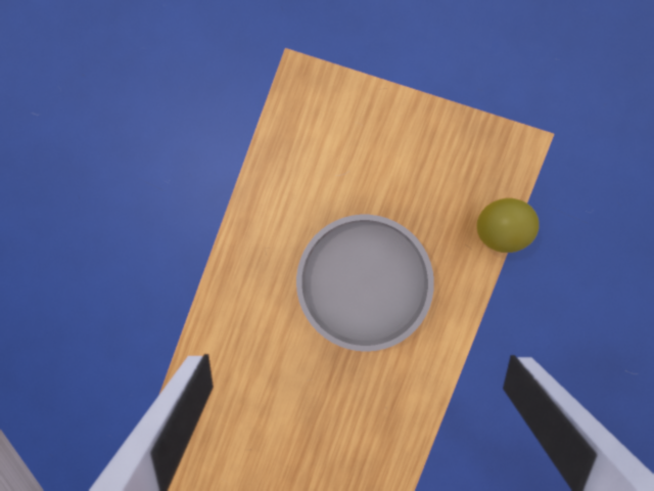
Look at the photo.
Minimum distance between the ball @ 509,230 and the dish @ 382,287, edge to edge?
approximately 4.3 cm
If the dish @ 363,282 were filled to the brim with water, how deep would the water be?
approximately 1.3 cm
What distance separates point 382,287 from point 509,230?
approximately 10.7 cm
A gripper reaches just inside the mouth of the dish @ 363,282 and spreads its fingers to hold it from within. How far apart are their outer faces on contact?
approximately 10.4 cm
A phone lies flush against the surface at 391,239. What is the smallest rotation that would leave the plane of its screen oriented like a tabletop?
approximately 0 degrees
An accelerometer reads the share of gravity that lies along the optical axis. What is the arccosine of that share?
approximately 6 degrees
